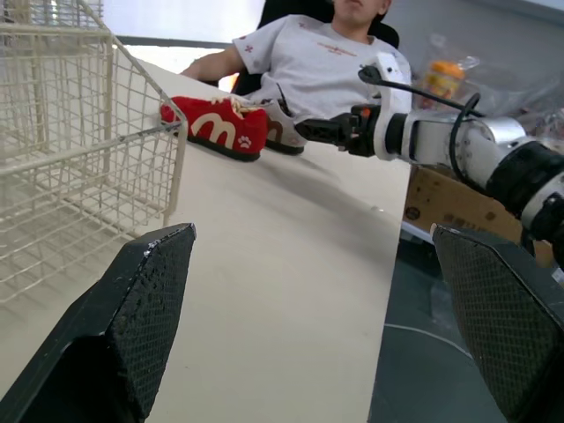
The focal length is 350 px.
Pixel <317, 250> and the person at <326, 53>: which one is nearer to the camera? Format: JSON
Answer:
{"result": "pixel <317, 250>"}
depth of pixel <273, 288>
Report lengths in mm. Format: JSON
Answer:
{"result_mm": 284}
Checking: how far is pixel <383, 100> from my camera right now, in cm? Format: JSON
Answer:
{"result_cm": 40.2}
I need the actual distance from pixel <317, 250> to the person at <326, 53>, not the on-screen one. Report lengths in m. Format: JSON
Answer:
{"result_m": 0.833}
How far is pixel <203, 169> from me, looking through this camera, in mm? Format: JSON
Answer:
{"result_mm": 417}
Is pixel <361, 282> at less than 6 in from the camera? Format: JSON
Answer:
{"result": false}
